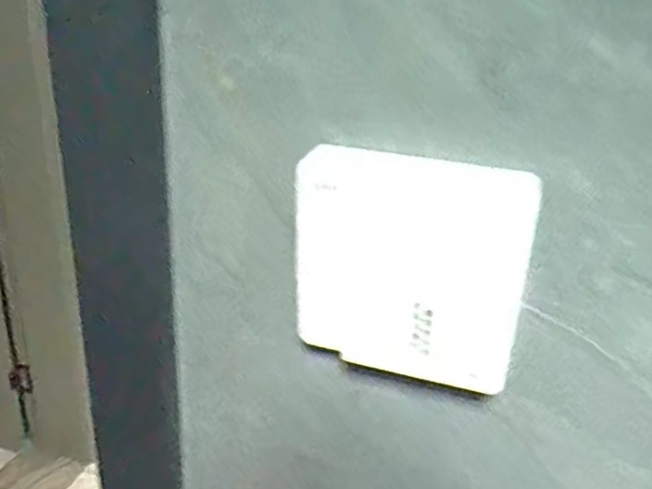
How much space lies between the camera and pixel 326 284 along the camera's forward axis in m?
0.262

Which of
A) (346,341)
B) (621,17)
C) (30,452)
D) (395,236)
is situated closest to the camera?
(621,17)

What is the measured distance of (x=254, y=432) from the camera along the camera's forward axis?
33.9 cm

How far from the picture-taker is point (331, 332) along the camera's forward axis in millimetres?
273

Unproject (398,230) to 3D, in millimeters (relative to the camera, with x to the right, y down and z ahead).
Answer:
(27, -5, 246)

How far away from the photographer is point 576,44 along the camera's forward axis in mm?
217

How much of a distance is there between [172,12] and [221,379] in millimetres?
173

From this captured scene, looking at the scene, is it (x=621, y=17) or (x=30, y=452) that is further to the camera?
(x=30, y=452)

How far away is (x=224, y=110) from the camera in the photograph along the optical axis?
270 mm

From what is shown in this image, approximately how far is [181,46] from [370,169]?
90 mm

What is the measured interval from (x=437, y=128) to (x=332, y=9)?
0.058 m

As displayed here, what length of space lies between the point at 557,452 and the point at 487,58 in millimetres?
165

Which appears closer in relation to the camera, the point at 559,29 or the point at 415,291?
the point at 559,29

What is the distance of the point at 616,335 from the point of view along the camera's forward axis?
9.80 inches

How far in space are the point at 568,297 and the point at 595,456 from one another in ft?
0.242

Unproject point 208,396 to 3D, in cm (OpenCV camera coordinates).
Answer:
(-6.0, 7.8, 33.7)

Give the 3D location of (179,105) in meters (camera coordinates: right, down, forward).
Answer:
(-0.061, -0.058, 0.273)

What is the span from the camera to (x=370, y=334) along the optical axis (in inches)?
10.49

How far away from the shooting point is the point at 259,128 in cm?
26.8

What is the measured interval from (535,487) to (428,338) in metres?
0.093

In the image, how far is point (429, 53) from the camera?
23.5 centimetres

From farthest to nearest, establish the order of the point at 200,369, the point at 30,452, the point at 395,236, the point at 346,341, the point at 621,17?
1. the point at 30,452
2. the point at 200,369
3. the point at 346,341
4. the point at 395,236
5. the point at 621,17
